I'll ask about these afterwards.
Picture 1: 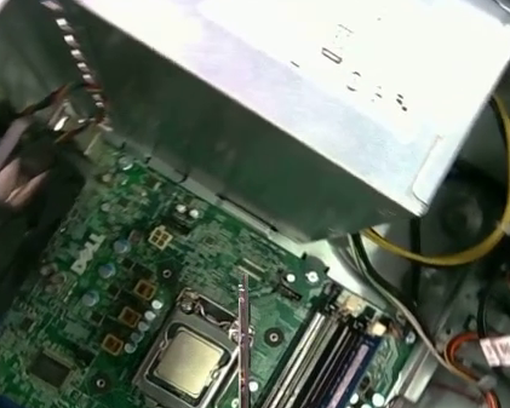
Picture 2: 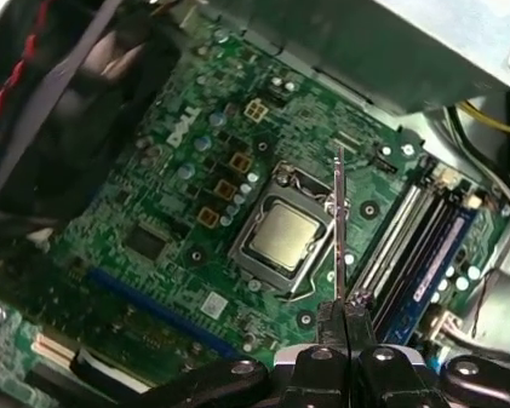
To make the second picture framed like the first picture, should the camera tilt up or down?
Up

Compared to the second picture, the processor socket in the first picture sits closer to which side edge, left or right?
Left

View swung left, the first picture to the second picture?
Yes

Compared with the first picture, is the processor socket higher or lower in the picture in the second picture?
Higher

